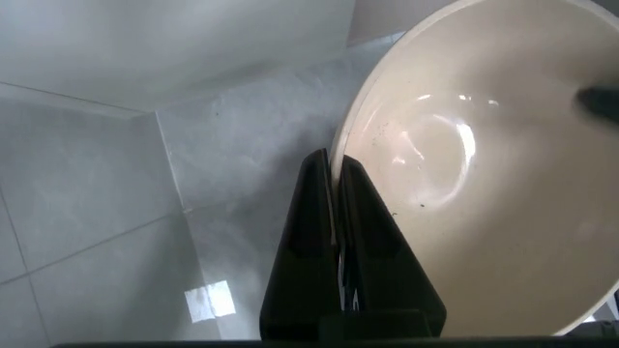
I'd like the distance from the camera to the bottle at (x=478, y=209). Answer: not visible
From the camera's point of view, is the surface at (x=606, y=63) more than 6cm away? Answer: yes
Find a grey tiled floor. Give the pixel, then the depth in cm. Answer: (x=192, y=194), 72.7cm
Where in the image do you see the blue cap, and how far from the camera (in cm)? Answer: not in the image
